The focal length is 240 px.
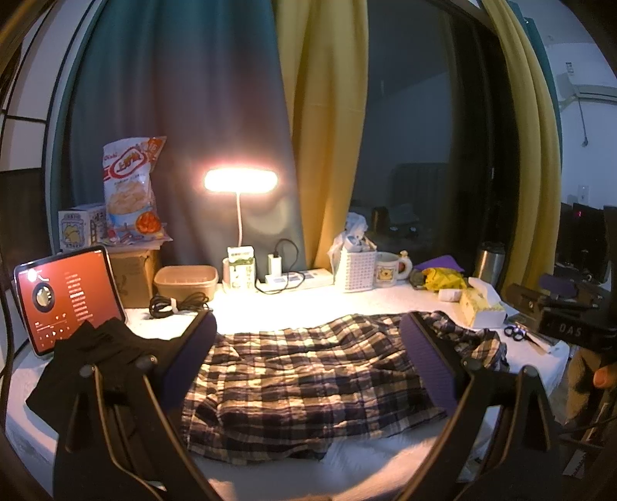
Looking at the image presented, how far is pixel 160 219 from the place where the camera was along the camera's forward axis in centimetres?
57.2

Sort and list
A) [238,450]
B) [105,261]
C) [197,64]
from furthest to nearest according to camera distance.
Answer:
[197,64] → [105,261] → [238,450]

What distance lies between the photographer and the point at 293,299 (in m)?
0.592

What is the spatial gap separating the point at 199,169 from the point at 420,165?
98.8cm

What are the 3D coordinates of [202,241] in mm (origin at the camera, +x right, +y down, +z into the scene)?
(-282, -26, 609)

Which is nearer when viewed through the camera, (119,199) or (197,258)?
(119,199)

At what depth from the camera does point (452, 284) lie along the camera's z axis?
0.565 metres

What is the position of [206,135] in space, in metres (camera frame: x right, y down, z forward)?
(-0.242, -0.283, 0.500)

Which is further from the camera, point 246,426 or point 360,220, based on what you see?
point 360,220

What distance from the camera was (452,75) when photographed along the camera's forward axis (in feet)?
2.846

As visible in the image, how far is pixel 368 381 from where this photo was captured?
0.890 ft

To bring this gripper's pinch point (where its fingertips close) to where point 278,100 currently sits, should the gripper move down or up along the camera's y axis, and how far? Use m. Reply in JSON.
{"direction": "up", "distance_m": 0.375}

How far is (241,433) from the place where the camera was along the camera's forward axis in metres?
0.199

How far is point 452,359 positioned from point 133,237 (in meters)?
0.642

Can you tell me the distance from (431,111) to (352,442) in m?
1.319

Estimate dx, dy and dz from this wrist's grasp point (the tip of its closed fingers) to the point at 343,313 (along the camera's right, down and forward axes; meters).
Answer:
(0.086, 0.111, 0.402)

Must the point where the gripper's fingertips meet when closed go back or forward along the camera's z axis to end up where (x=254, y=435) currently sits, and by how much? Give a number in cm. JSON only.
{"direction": "forward", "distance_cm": 6.8}

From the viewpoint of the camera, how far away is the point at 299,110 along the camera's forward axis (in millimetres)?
548

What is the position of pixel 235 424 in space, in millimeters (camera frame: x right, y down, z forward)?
(-77, 192, 202)

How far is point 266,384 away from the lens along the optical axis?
267 mm

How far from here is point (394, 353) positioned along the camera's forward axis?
1.074 ft

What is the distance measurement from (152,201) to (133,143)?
7.07 inches

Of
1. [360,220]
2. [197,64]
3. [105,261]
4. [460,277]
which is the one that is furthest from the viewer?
[360,220]

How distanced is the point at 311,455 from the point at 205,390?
0.576 feet

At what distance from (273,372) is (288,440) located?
152mm

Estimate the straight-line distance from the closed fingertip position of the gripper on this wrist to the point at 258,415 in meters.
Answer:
0.174

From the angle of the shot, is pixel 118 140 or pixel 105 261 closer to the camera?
pixel 105 261
